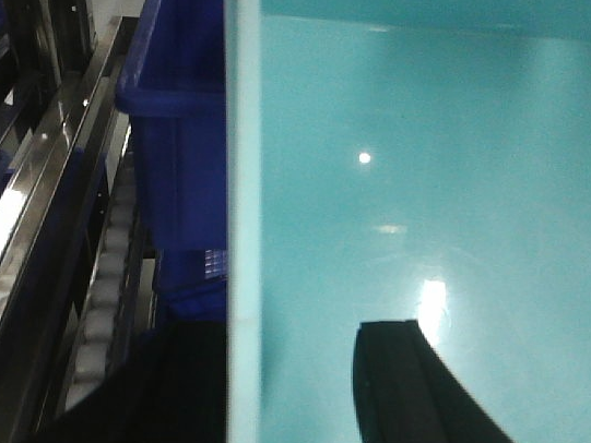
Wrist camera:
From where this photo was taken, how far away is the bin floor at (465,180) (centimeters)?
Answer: 21.3 cm, roughly.
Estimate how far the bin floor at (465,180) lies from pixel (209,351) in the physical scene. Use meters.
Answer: Just about 0.146 m.
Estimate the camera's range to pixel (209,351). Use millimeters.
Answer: About 100 mm.
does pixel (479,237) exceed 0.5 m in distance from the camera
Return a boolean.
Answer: False
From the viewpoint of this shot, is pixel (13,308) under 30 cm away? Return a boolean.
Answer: False
